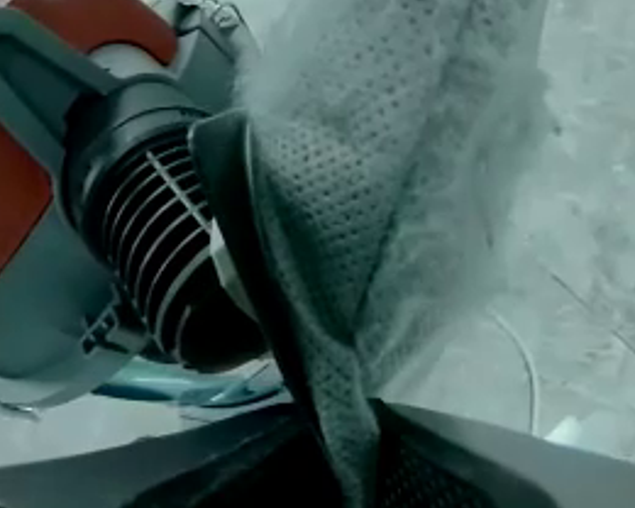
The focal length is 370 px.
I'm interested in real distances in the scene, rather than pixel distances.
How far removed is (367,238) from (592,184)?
47.3 cm

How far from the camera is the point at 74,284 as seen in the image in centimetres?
14.3

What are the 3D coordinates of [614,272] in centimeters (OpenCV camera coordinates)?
(34.9, 2.7, 36.1)

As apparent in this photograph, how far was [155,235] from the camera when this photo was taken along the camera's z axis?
82 millimetres

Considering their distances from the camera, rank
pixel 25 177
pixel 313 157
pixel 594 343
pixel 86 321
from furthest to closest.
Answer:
pixel 594 343, pixel 86 321, pixel 25 177, pixel 313 157

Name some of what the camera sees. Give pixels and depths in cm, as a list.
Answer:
- black ribbed port [147,221]: 8.3 cm

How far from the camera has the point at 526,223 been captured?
42.1 cm

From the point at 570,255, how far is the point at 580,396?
0.543ft

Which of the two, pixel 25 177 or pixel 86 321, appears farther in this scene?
pixel 86 321

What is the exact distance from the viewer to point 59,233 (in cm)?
12.8

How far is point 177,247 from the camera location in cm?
8.0

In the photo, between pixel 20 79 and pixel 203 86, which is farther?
pixel 203 86

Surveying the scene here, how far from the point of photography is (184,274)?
0.079 meters

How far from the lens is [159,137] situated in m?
0.091

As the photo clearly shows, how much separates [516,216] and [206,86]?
403 millimetres

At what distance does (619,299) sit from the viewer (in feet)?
1.148

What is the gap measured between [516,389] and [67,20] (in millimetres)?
470

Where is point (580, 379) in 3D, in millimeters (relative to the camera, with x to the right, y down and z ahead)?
(284, 143, 341)
